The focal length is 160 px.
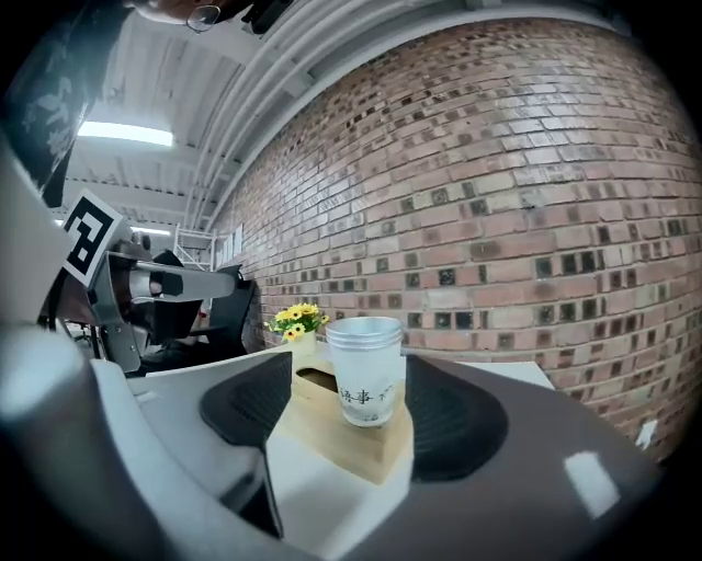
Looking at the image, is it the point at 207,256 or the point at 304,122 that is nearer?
the point at 304,122

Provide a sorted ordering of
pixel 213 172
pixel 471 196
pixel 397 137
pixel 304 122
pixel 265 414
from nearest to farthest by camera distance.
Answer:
pixel 265 414 → pixel 471 196 → pixel 397 137 → pixel 304 122 → pixel 213 172

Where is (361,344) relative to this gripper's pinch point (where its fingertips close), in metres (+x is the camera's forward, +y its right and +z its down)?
(0.012, 0.017, -0.001)

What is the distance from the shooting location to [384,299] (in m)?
0.511

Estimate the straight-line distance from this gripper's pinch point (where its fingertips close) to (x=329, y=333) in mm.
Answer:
29

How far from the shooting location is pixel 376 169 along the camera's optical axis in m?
0.540

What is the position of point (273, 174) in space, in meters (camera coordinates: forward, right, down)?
(1.031, -0.535, -0.719)

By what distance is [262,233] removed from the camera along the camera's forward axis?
1.054 meters

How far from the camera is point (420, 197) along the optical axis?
44.7 centimetres

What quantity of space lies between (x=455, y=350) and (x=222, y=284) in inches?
20.10

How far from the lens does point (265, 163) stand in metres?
1.152

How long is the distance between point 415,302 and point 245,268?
1.299 metres

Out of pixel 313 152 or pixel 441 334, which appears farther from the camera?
pixel 313 152

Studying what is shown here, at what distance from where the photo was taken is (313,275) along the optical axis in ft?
2.350

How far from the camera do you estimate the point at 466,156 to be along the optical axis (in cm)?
35.8

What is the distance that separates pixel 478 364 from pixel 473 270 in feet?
0.776

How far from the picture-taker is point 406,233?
0.476 meters

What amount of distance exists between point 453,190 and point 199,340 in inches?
51.68

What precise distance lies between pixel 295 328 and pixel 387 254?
0.352 metres

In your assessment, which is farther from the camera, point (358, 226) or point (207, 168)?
point (207, 168)

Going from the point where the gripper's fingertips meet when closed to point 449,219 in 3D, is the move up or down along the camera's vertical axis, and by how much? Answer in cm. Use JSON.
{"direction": "up", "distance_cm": 20.3}

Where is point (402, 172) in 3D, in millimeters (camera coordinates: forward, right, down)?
(482, 176, -336)

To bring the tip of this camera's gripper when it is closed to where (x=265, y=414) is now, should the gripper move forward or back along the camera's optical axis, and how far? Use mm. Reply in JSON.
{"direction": "back", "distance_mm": 46}

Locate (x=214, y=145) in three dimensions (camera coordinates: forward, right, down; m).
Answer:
(1.480, -1.754, -1.703)

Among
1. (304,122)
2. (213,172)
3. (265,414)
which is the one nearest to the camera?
(265,414)

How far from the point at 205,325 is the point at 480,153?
1.435m

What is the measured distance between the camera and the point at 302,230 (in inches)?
30.61
